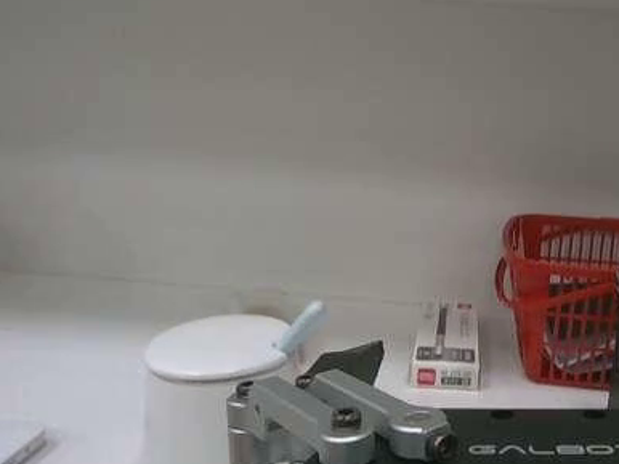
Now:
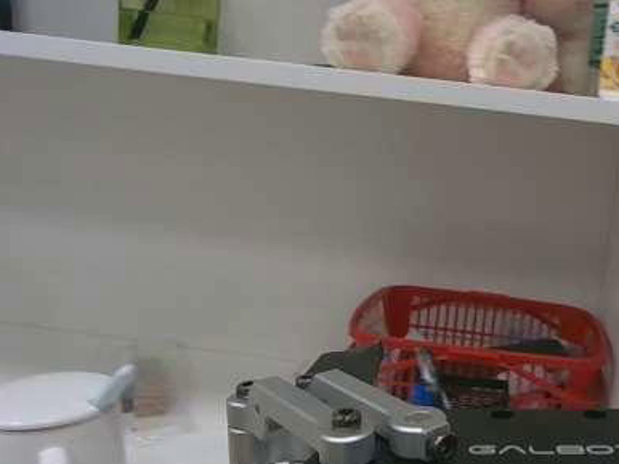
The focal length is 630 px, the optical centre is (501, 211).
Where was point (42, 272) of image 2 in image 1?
[123, 218]
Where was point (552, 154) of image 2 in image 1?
out of view
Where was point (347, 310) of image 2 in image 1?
[466, 245]
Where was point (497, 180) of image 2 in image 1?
out of view
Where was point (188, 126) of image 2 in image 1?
[280, 45]
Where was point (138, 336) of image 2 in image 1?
[234, 284]
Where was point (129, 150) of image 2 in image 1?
[213, 76]
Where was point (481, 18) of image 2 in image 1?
out of view
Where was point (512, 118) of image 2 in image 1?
out of view
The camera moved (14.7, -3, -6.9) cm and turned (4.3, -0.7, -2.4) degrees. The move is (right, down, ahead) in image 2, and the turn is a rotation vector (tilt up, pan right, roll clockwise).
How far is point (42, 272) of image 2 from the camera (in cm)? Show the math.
In image 1: (123, 218)
Lens distortion: small
With the camera's turn undone = (123, 218) rotated by (-4.3, 0.7, 2.4) degrees = (131, 250)
Shift in x = 131 - 42 = 89 px
Pixels from centre = 131 - 501 = -370 px
Depth = (focal length × move right - pixels from centre × move ahead) / shift = (630 × 14.7 - (-370) × (-6.9)) / 89 = (9261 - 2553) / 89 = 6708 / 89 = 75.4 cm
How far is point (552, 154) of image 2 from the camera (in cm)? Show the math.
In image 1: out of view, so can't triangulate
Depth by eye ≈ 69.6 cm
